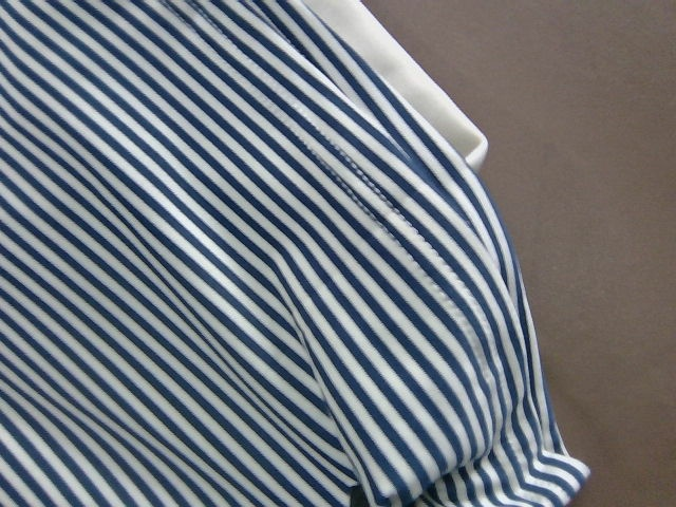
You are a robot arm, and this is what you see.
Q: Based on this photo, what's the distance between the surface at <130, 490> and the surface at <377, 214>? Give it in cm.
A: 12 cm or so.
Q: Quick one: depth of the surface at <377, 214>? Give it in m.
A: I'd say 0.15 m.
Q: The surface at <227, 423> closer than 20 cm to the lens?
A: yep
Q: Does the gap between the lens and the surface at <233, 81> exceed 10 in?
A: nope
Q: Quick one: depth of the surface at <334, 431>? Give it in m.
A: 0.15 m, roughly.
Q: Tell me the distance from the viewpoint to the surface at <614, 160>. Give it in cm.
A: Somewhere near 17 cm.
